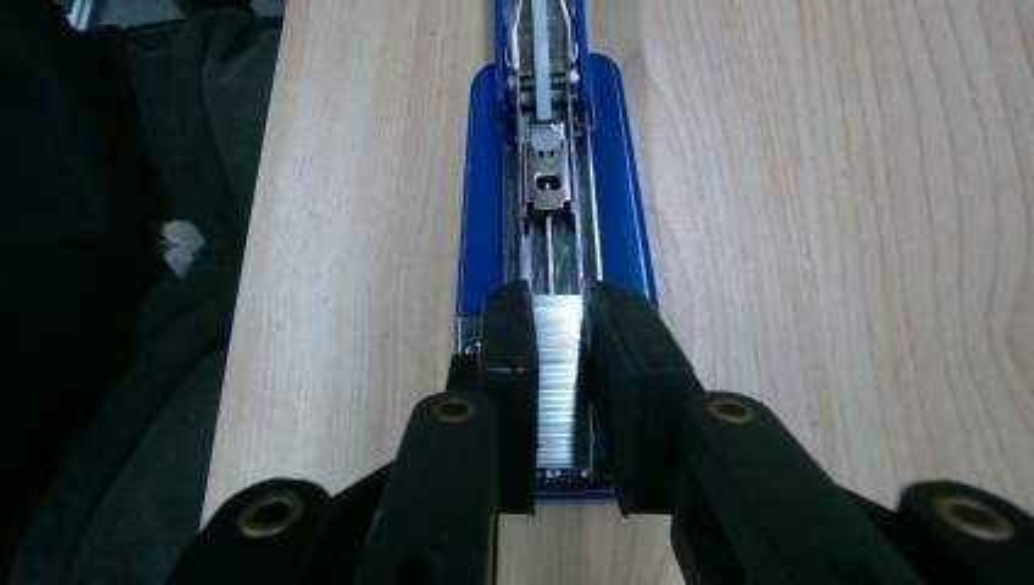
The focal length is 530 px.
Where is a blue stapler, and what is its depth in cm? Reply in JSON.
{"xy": [554, 225], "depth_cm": 13.6}
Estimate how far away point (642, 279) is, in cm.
14.6
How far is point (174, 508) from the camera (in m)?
0.227
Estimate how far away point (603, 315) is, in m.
0.092
